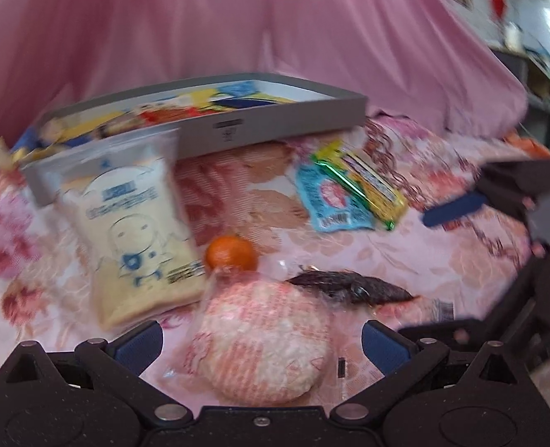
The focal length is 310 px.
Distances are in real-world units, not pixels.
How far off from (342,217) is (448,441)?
0.240 m

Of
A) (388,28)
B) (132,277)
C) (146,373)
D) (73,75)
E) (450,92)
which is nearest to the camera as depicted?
(146,373)

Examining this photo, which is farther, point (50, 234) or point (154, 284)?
point (50, 234)

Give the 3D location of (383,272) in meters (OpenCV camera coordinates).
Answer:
(0.084, 0.037, 0.227)

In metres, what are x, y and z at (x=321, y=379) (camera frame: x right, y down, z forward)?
(0.026, 0.083, 0.149)

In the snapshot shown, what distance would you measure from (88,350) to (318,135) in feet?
0.969

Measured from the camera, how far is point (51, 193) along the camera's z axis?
0.543ft

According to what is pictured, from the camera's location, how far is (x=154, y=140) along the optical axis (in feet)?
0.642

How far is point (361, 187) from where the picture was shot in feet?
0.963

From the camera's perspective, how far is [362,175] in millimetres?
306

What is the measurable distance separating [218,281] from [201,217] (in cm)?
8.3

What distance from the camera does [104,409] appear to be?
49 millimetres

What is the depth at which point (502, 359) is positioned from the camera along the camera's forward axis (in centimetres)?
6.8

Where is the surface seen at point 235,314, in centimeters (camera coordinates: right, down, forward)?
(-2.1, 4.8, 15.9)

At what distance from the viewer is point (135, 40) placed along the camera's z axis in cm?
40.9

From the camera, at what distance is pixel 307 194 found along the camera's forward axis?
29.6cm

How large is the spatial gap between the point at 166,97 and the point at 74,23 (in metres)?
0.242

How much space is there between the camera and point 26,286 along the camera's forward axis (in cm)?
17.6

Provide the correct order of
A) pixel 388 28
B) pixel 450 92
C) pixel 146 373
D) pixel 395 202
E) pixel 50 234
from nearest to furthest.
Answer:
pixel 146 373, pixel 50 234, pixel 395 202, pixel 388 28, pixel 450 92

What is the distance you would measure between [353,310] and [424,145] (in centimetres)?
30.5

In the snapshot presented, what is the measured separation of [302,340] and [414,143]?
1.124ft

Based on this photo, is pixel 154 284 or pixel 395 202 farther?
pixel 395 202

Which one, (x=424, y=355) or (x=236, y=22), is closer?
(x=424, y=355)
